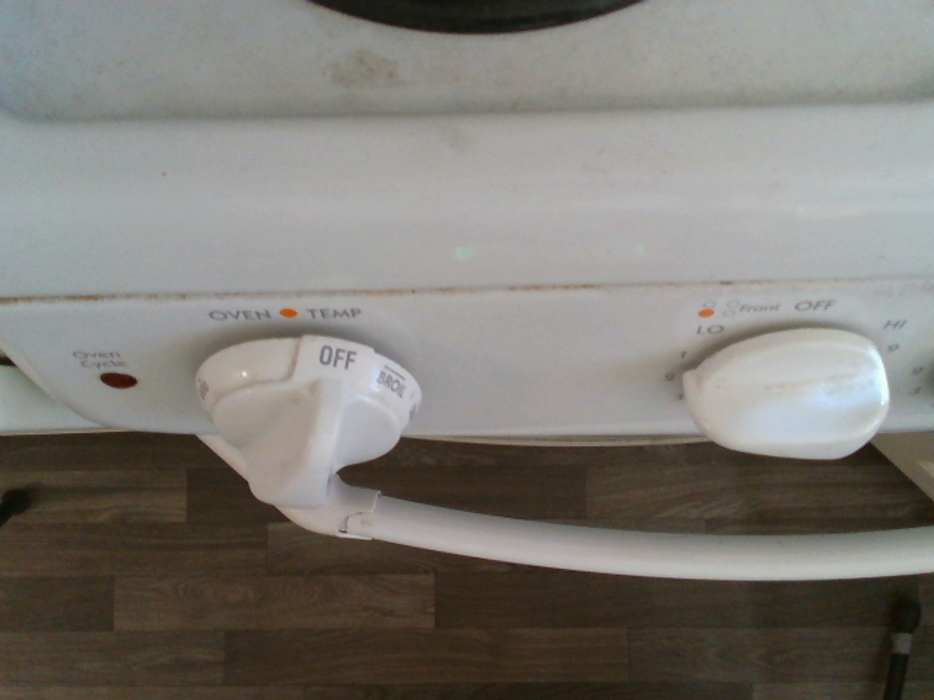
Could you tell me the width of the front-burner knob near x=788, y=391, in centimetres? 3.4 cm.
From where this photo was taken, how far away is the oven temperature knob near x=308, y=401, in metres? 0.214 m.
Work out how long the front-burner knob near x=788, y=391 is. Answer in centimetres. 5.1 cm.
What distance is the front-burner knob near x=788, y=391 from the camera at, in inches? 9.0 in.
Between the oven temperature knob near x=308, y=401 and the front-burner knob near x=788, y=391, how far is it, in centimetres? 12.1 cm.
